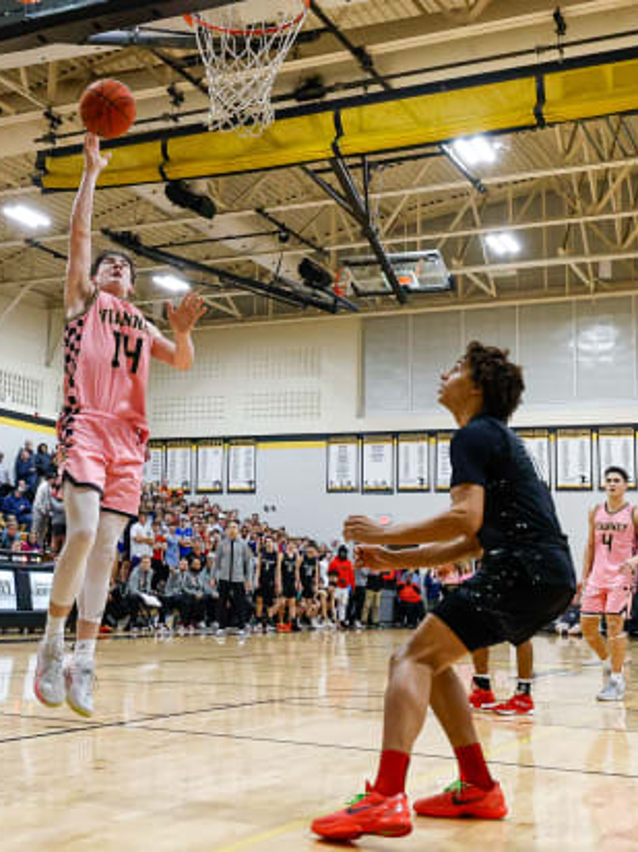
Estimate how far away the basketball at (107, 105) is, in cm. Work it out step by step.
Opposite edges: (107, 78), (107, 139)
Real size ≈ 27.9 cm
Size in pixels = 139 − 78 = 61 px
Focal length ≈ 1050 px
Distance from the camera = focal length × real size ÷ size in pixels = 1050 × 27.9 ÷ 61 = 480.2 cm
